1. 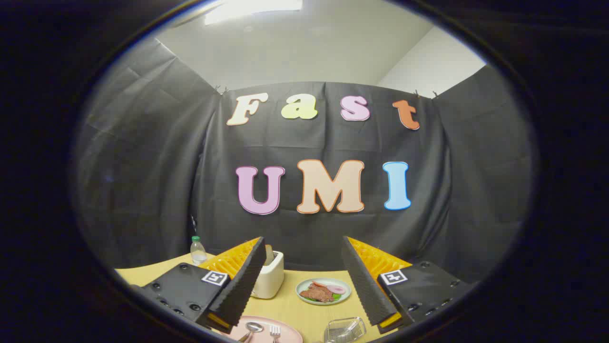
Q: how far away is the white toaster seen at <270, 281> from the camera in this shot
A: ~376 mm
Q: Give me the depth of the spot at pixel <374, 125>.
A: ~827 mm
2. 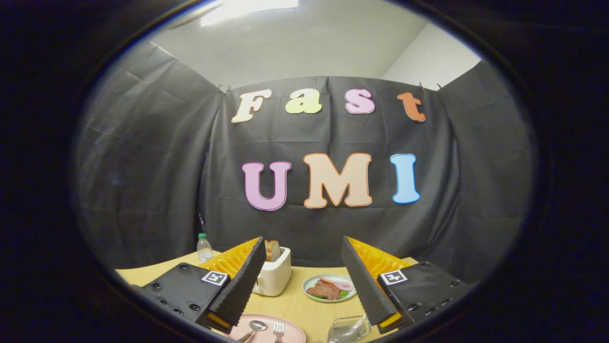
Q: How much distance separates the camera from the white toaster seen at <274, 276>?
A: ~370 mm
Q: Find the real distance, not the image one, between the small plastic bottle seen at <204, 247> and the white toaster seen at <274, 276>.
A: ~282 mm
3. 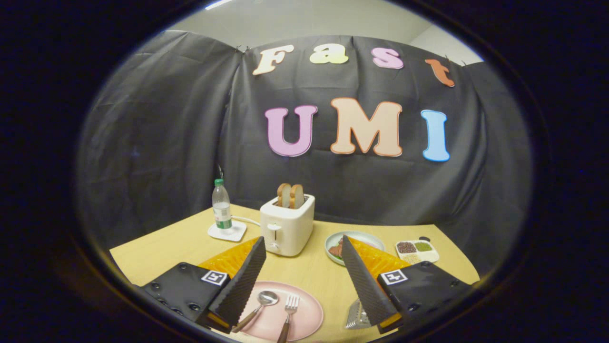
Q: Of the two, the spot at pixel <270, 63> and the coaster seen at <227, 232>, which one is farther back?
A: the spot at pixel <270, 63>
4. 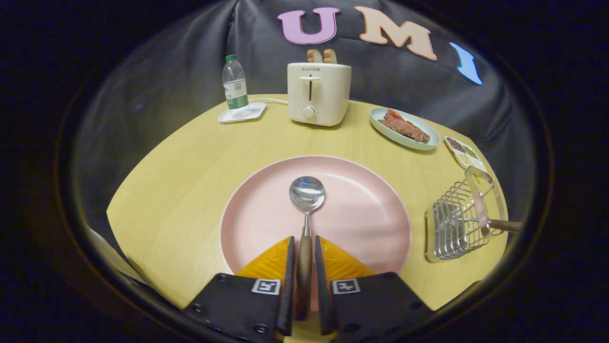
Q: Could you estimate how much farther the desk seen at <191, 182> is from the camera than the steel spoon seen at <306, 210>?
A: ~49 mm
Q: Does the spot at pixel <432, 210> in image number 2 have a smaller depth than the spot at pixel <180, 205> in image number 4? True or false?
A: false
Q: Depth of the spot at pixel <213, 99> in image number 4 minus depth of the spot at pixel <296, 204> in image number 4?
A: ~479 mm
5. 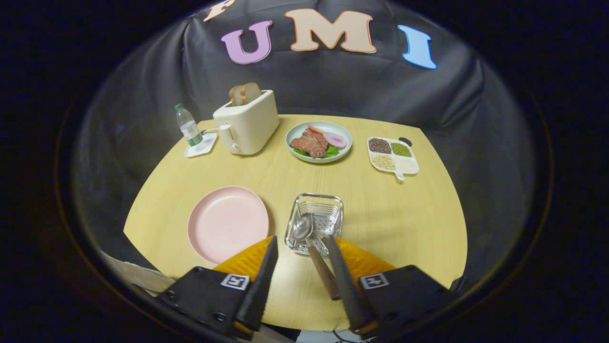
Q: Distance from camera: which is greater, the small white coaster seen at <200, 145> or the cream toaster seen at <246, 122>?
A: the small white coaster
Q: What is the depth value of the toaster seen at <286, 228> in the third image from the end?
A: ~395 mm
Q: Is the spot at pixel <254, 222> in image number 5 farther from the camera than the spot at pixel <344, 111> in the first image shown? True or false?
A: false
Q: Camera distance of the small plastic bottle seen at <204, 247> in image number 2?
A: ~418 mm
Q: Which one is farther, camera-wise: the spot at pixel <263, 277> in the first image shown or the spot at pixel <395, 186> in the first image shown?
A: the spot at pixel <395, 186> in the first image shown
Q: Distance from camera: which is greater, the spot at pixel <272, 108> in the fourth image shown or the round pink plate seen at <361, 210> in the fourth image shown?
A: the spot at pixel <272, 108> in the fourth image shown
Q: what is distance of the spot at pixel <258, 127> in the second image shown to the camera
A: ~915 mm
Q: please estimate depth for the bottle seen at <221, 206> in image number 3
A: ~471 mm
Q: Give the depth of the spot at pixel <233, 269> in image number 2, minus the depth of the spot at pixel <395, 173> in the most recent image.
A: -284 mm
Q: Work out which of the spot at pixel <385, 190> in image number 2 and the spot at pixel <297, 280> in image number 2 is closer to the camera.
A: the spot at pixel <297, 280> in image number 2
